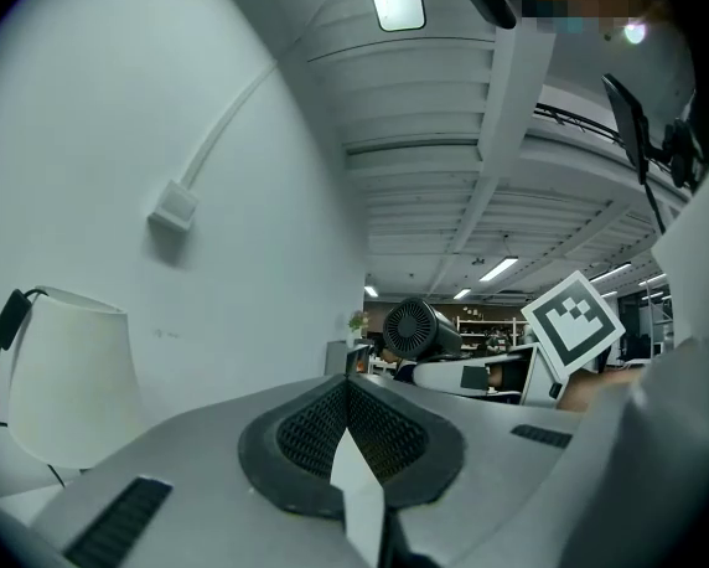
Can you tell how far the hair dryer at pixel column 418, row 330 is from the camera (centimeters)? The camera is 20.3cm from the hair dryer at pixel column 418, row 330.
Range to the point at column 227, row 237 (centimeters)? About 45.7cm from the camera.
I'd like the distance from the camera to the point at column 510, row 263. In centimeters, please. I'd estimate 244.5cm.
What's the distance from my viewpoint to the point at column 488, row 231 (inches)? Approximately 96.5in.
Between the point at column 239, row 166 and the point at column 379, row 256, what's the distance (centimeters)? Just about 323.3cm.
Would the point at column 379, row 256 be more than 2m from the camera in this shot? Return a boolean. True
